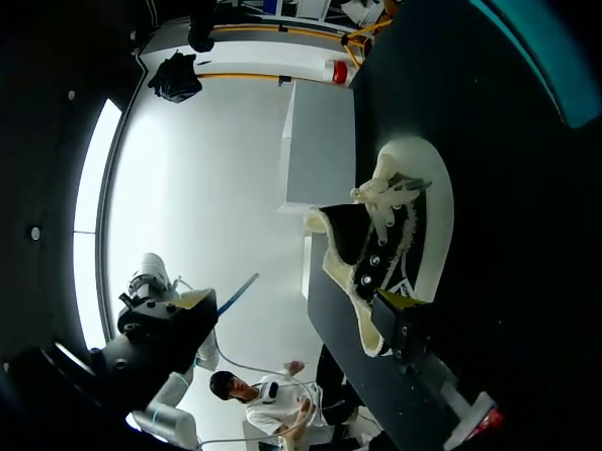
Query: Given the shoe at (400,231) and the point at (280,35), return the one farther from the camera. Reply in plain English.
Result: The more distant is the point at (280,35).
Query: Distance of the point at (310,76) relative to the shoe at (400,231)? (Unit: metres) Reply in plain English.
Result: It comes to 2.22 metres.
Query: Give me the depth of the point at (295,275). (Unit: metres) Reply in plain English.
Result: Close to 1.63 metres.
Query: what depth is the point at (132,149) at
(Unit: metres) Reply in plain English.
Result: 1.40 metres from the camera.
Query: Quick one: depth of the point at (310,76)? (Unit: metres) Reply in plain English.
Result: Approximately 1.79 metres.
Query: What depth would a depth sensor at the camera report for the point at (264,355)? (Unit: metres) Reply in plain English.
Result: It's about 1.55 metres away.
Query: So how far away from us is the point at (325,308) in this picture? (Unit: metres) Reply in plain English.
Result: Close to 0.57 metres.
